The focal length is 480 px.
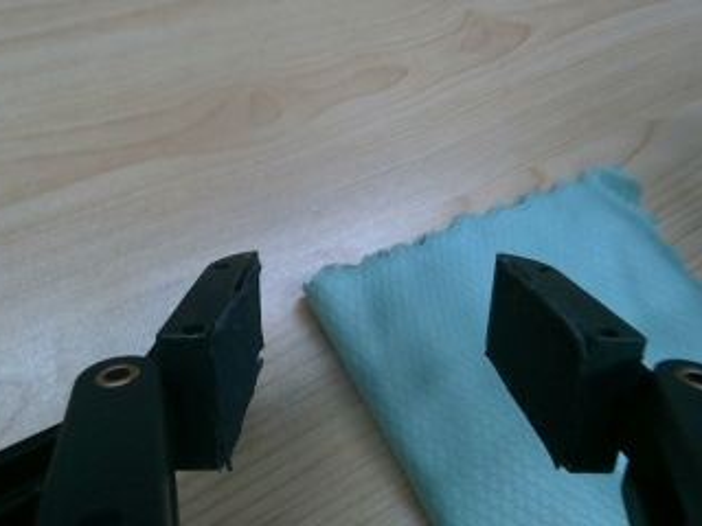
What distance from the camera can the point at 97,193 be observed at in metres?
0.132

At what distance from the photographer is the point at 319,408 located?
0.121 metres

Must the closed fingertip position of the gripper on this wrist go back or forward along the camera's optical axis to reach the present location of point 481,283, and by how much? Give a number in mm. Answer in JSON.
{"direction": "forward", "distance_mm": 25}

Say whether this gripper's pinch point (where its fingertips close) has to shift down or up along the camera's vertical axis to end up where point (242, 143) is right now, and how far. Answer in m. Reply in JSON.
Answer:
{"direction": "up", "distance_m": 0.046}

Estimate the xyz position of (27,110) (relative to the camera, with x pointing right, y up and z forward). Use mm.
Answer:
(-98, 46, 139)

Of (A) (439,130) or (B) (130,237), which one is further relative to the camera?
(A) (439,130)

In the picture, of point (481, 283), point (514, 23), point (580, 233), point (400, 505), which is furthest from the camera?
point (514, 23)

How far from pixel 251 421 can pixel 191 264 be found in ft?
0.149

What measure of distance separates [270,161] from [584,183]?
0.362 feet

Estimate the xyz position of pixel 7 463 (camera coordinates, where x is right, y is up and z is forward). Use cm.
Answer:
(-4.6, -2.7, 6.2)

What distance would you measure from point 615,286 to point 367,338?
0.286ft

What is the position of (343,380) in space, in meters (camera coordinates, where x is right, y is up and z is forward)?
(-0.002, -0.031, 0.125)

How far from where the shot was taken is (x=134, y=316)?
12.1 centimetres

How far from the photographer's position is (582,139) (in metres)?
0.184

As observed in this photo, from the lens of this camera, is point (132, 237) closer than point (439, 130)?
Yes

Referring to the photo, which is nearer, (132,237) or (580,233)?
(132,237)

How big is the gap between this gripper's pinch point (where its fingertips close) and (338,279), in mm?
18

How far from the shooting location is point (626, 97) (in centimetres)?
20.0

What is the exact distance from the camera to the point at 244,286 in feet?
0.292

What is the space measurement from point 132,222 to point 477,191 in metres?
0.109

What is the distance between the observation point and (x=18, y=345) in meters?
0.111

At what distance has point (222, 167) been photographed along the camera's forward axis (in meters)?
0.145

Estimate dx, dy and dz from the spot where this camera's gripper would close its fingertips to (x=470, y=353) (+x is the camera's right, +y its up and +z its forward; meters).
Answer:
(0.027, -0.016, 0.012)

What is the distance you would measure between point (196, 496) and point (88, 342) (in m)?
0.046

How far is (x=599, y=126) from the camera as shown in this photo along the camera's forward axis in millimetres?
189

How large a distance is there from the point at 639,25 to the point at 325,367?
21.9 centimetres

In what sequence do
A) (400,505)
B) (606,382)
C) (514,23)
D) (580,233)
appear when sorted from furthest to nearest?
(514,23)
(580,233)
(400,505)
(606,382)
